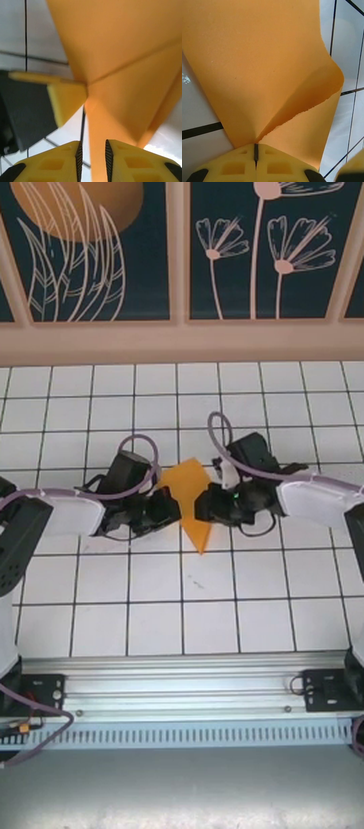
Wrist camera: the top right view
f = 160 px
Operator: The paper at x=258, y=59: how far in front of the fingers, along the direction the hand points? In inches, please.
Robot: I'd say 0.7 in.
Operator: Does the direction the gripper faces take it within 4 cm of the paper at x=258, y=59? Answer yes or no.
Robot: no
